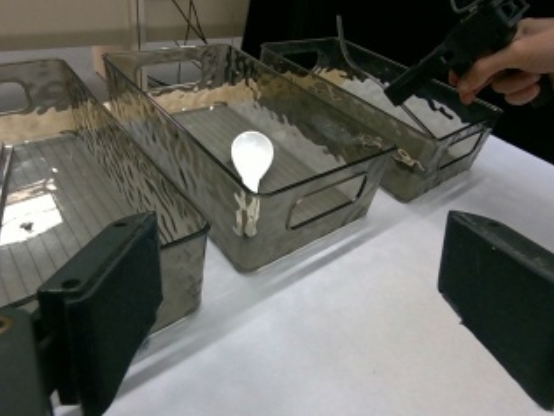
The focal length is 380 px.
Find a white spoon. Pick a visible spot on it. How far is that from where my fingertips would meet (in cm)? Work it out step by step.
Where the fingertips would meet: at (304, 230), depth ≈ 11.4 cm
White spoon: at (251, 150), depth ≈ 38.4 cm
Ahead = object depth - fingertip depth = 38.4 - 11.4 = 27.0 cm
Right of the fingertips ≈ -3.0 cm
Down from the fingertips ≈ -6.3 cm
Straight-line distance = sqrt(ahead^2 + right^2 + down^2) = sqrt(27.0^2 + (-3.0)^2 + (-6.3)^2) = 27.9 cm
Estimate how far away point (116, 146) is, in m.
0.296
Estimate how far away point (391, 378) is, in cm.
23.9
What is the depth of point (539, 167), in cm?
50.4
